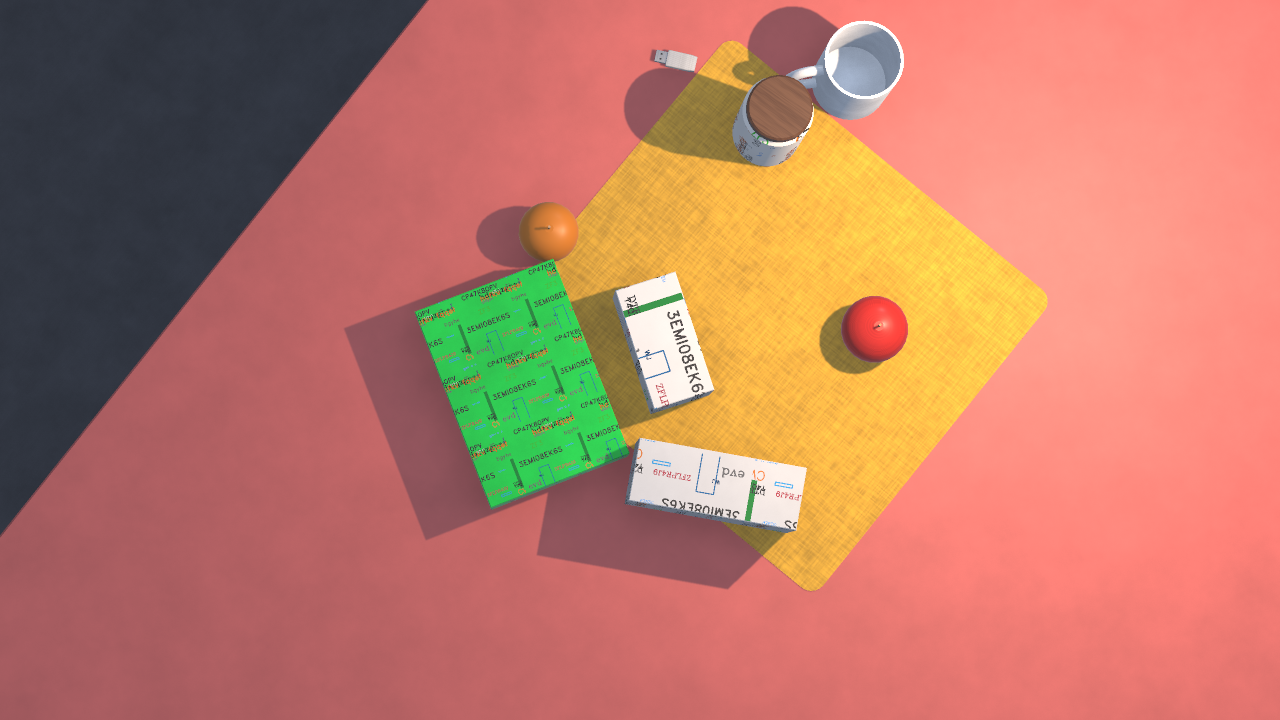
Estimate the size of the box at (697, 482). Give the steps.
Physical span ≈ 16.9 cm
Endpoints: (630, 470), (800, 501)
Span in pixels = sqrt((800 - 630)^2 + (501 - 470)^2) = 173 px
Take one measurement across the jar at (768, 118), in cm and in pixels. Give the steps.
Physical span ≈ 6.7 cm
Endpoints: (743, 103), (802, 138)
Span in pixels = sqrt((802 - 743)^2 + (138 - 103)^2) = 69 px
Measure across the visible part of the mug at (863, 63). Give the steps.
Physical span ≈ 10.4 cm
Endpoints: (819, 102), (895, 36)
Span in pixels = sqrt((895 - 819)^2 + (102 - 36)^2) = 101 px
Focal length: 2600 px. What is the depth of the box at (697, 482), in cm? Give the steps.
Depth = focal length * physical span / span in pixels = 2600 * 16.9 / 173 = 254.0 cm
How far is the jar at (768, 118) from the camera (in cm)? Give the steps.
Depth = focal length * physical span / span in pixels = 2600 * 6.7 / 69 = 252.5 cm
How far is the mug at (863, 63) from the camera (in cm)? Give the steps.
Depth = focal length * physical span / span in pixels = 2600 * 10.4 / 101 = 267.7 cm
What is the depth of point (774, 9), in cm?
267.7
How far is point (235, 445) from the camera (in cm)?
260.8
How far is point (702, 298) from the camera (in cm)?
264.5
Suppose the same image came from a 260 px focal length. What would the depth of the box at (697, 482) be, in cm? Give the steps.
Depth = focal length * physical span / span in pixels = 260 * 16.9 / 173 = 25.4 cm
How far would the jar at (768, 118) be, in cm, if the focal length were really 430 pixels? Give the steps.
Depth = focal length * physical span / span in pixels = 430 * 6.7 / 69 = 41.8 cm
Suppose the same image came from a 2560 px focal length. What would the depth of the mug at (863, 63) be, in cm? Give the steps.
Depth = focal length * physical span / span in pixels = 2560 * 10.4 / 101 = 263.6 cm
